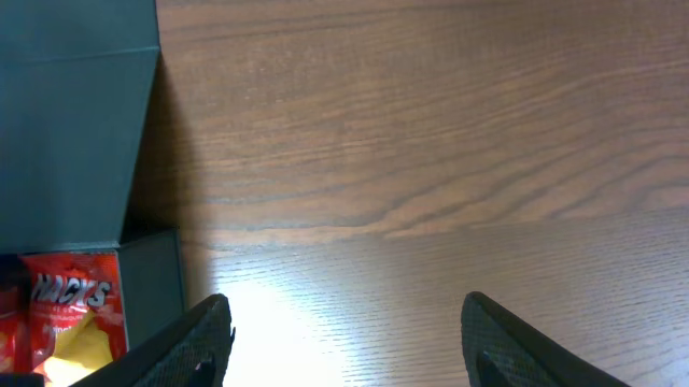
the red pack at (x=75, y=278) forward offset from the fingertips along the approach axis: 14.9 cm
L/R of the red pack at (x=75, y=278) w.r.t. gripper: left
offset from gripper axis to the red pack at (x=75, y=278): 21.3 cm to the left, 10.7 cm down
